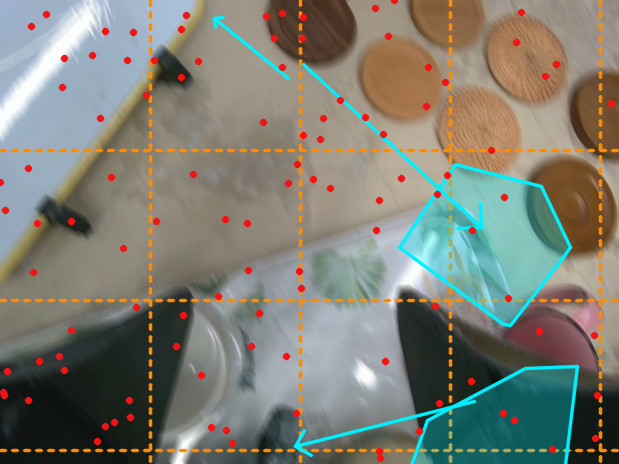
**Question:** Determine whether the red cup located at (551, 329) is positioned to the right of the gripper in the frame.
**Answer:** Yes

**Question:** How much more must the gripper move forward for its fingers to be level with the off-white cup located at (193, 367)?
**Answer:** About 0.009 m

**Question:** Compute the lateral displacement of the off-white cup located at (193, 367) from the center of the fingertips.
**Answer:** Left: 0.062 m

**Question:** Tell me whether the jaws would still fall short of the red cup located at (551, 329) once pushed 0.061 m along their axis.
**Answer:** No

